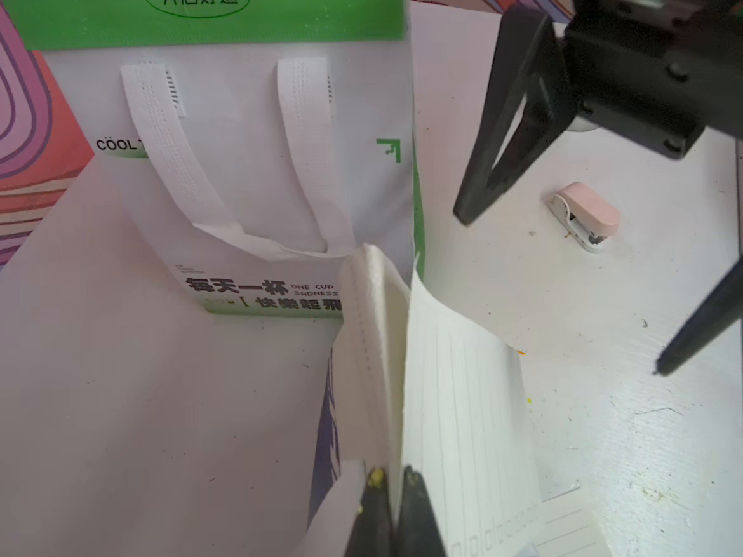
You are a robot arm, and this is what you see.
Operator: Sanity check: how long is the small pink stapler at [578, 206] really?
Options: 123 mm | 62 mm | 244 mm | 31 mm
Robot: 62 mm
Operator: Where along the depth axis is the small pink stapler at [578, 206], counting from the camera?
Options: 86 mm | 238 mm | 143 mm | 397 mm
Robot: 397 mm
